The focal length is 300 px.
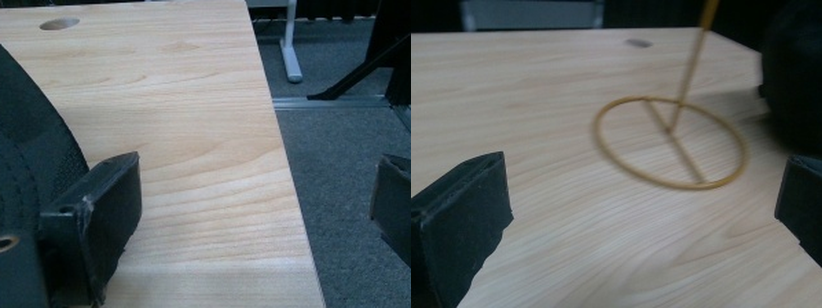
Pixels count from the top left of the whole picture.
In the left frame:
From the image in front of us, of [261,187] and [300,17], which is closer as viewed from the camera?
[261,187]

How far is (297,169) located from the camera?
3.484ft

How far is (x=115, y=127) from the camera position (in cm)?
22.1

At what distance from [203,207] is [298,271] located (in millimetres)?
57

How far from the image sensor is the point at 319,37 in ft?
6.318

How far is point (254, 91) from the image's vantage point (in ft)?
0.803

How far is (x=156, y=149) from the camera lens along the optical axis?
0.651 feet

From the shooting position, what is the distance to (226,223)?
0.497ft

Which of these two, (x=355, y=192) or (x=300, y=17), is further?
(x=300, y=17)

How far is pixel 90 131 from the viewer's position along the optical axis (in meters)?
0.219

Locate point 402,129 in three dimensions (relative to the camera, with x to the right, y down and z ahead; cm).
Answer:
(81.2, -10.0, 117.5)

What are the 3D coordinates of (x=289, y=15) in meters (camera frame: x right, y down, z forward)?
(0.460, -0.757, 1.608)

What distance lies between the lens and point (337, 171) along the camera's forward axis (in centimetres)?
103.6

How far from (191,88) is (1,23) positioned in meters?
0.337

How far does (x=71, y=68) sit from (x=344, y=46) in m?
1.912

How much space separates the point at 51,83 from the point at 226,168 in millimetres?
195

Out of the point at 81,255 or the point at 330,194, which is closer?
the point at 81,255
